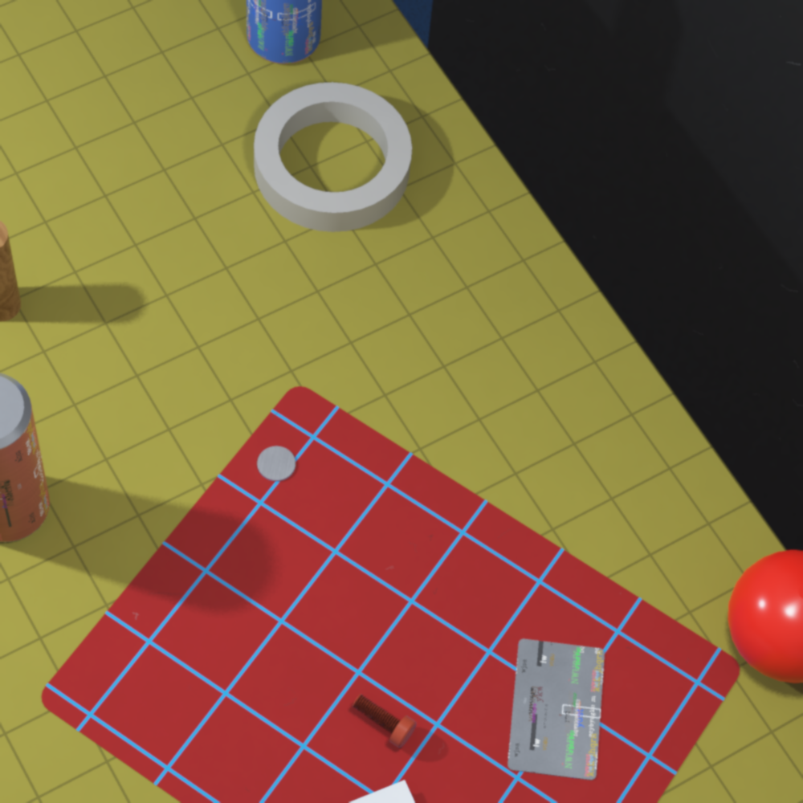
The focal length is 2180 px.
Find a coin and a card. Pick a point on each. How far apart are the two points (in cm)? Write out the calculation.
Coin: at (276, 463), depth ≈ 140.8 cm
Card: at (556, 709), depth ≈ 134.0 cm
Gap across the image ≈ 23.1 cm
Depth gap = 140.8 − 134.0 = 6.8 cm
Total distance = √(gap across the image² + depth gap²) = √(23.1² + 6.8²) = 24.1 cm
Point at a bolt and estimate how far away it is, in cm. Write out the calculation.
Location: (386, 720)
Opposite edges: (356, 700), (410, 736)
Size in pixels = √((410 − 356)² + (736 − 700)²) = 65 px
Actual size ≈ 4.1 cm
Distance from the camera = focal length × actual size ÷ size in pixels = 2180 × 4.1 ÷ 65 = 137.5 cm
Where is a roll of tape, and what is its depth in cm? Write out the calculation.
Location: (340, 110)
Opposite edges: (254, 157), (410, 157)
Size in pixels = 410 − 254 = 156 px
Actual size ≈ 10.8 cm
Distance from the camera = focal length × actual size ÷ size in pixels = 2180 × 10.8 ÷ 156 = 150.9 cm
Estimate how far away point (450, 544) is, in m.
1.390
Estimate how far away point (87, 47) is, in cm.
155.9
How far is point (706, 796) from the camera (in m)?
1.320
